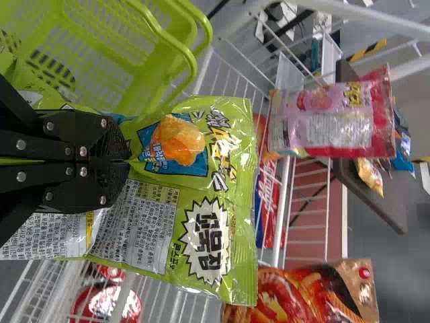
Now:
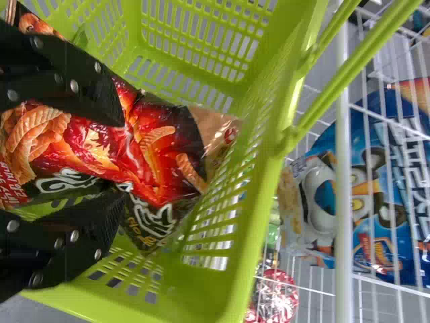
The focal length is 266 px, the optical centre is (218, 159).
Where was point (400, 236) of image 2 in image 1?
hidden
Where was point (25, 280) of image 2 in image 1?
out of view
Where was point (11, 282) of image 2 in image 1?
on the gripper
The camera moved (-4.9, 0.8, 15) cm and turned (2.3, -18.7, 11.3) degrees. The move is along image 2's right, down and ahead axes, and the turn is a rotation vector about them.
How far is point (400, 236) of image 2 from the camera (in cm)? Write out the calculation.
Match in image 1: hidden, so can't triangulate
Depth by eye ≈ 32.5 cm
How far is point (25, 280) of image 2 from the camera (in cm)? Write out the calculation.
Match in image 1: out of view, so can't triangulate
Depth by eye ≈ 10.4 cm
